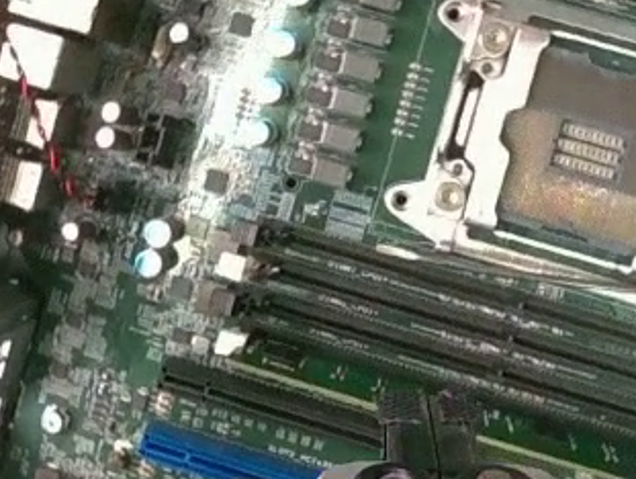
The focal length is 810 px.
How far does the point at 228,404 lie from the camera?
0.241m

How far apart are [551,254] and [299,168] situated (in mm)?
77

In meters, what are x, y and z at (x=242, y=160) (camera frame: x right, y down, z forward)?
(-0.022, -0.024, 0.241)

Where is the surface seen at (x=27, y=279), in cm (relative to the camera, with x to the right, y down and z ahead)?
(-8.8, 1.2, 25.4)

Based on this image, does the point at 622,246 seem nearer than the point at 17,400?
Yes

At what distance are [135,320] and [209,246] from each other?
0.106 ft

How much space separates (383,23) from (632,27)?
7.2 cm

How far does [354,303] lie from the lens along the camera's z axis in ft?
0.787

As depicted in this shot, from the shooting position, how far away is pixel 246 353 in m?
0.246

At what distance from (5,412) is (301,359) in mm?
95

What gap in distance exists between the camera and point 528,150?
226mm

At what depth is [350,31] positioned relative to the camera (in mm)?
228

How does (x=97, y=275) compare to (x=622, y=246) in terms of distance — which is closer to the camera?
(x=622, y=246)

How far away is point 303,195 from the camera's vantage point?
0.787 feet

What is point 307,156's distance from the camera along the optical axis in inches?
9.37

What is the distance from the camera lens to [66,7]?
0.213 meters

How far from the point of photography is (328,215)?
0.239m

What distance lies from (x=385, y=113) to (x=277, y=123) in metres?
0.032

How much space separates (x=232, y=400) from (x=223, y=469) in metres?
0.021

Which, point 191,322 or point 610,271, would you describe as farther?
point 191,322

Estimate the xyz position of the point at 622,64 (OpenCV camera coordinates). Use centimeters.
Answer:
(8.7, -5.0, 22.2)
